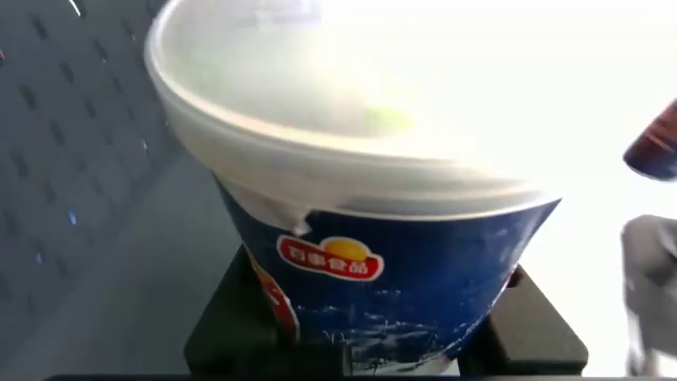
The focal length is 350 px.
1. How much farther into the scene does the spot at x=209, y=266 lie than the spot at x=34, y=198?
~4.8 cm
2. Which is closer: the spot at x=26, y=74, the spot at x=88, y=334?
The spot at x=26, y=74
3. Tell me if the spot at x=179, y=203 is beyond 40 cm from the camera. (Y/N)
N
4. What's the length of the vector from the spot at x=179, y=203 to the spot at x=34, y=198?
~9.3 cm
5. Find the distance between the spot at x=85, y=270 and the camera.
~24.4 cm
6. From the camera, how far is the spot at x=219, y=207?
~28.2 cm
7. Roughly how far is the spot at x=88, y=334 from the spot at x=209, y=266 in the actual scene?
~8.1 cm
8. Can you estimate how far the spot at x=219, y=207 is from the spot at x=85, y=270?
~10.0 cm
